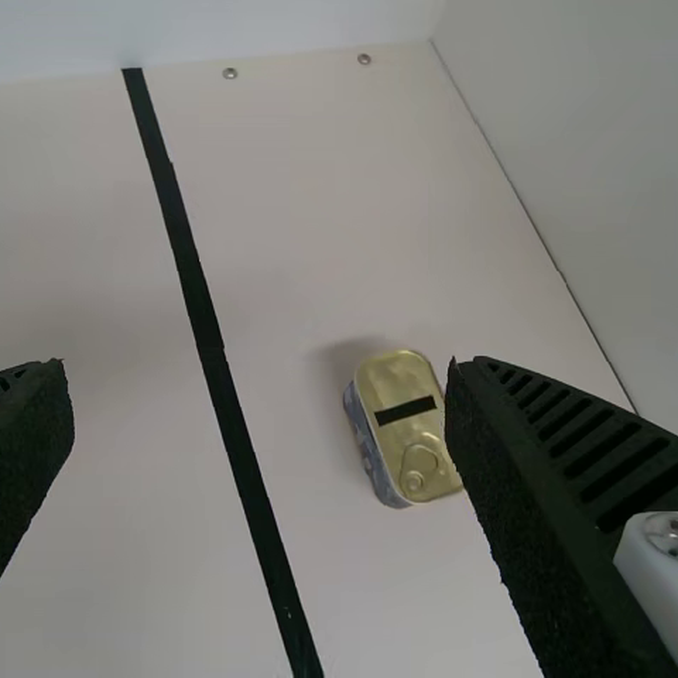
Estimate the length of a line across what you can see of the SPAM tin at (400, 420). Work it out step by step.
Real size ≈ 9.9 cm
Edge pixels: (378, 355), (428, 502)
Size in pixels = √((428 − 378)² + (502 − 355)²) = 155 px
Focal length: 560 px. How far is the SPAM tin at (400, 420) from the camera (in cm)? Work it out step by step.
Depth = focal length × real size / size in pixels = 560 × 9.9 / 155 = 35.8 cm
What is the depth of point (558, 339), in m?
0.460
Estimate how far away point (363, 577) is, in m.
0.361
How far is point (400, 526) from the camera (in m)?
0.378
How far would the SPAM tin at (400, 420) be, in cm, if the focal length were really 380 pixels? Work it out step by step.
Depth = focal length × real size / size in pixels = 380 × 9.9 / 155 = 24.3 cm
